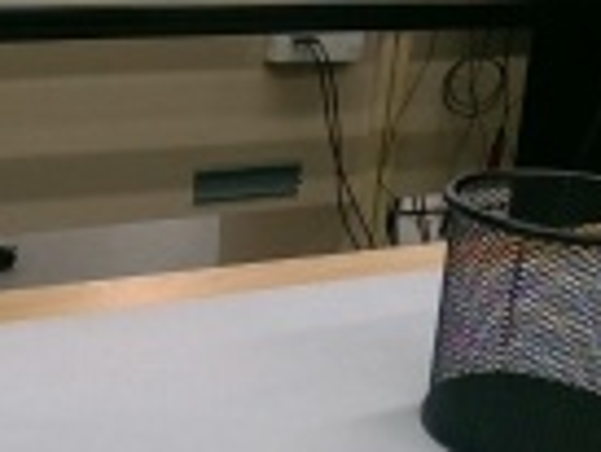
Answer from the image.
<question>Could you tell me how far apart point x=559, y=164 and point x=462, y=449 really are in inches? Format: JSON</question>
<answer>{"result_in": 53.1}</answer>
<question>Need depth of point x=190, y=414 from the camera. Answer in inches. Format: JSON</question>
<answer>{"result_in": 15.6}</answer>
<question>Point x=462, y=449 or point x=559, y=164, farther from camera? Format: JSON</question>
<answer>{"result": "point x=559, y=164"}</answer>
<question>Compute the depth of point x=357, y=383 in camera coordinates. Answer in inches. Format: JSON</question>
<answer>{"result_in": 17.4}</answer>
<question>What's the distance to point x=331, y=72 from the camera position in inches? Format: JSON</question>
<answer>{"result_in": 67.8}</answer>
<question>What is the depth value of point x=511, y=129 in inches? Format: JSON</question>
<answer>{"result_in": 75.7}</answer>
